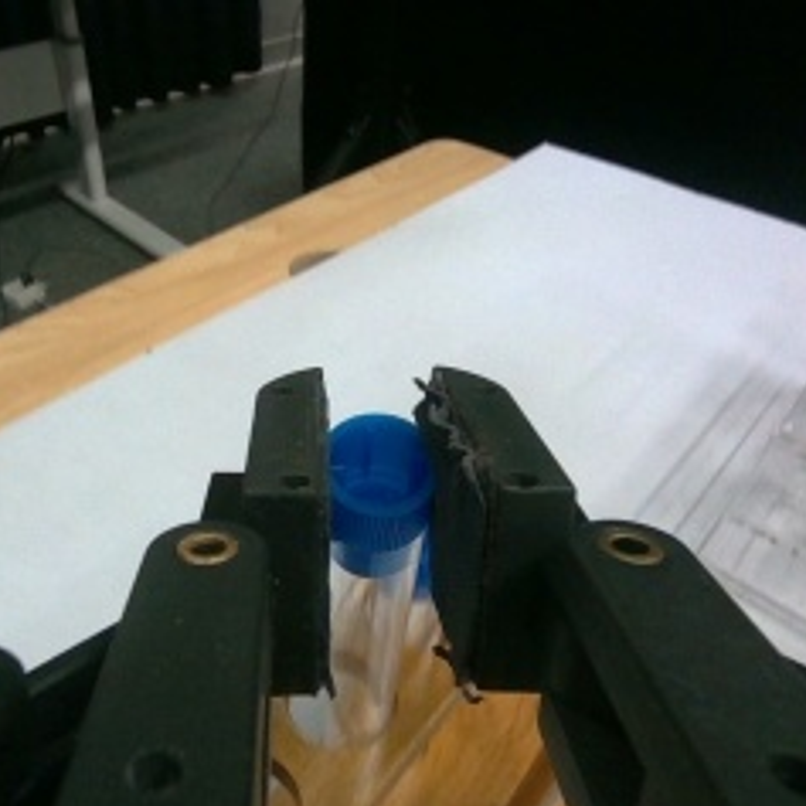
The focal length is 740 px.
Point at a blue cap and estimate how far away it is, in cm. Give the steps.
Position in the image: (382, 484)
Edge pixels: (382, 416), (382, 576)
Size in pixels = 576 − 416 = 160 px
Real size ≈ 2.1 cm
Depth = focal length × real size ÷ size in pixels = 740 × 2.1 ÷ 160 = 9.7 cm
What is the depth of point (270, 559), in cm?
7.8
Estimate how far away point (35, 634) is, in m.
0.256
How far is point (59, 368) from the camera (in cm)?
39.8
